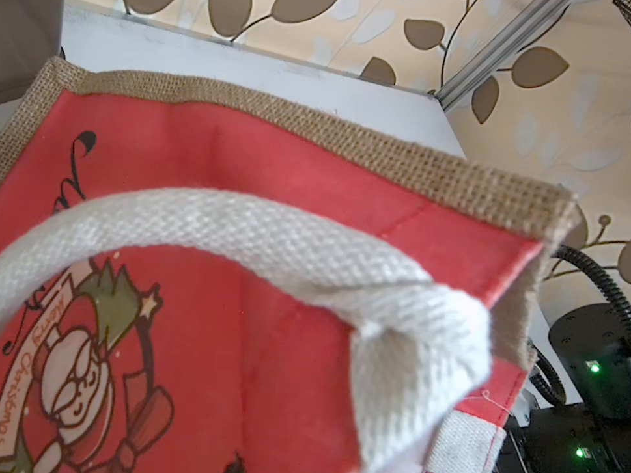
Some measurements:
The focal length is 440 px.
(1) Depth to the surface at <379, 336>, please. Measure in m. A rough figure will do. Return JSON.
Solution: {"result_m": 0.08}
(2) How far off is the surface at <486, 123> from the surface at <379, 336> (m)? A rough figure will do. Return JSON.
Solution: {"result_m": 0.95}
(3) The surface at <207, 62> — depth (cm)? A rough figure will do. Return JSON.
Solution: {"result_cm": 60}
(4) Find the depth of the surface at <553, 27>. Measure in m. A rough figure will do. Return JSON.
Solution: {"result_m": 0.85}
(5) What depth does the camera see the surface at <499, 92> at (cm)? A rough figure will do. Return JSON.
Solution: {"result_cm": 92}
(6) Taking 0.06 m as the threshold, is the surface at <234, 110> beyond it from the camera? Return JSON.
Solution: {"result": true}
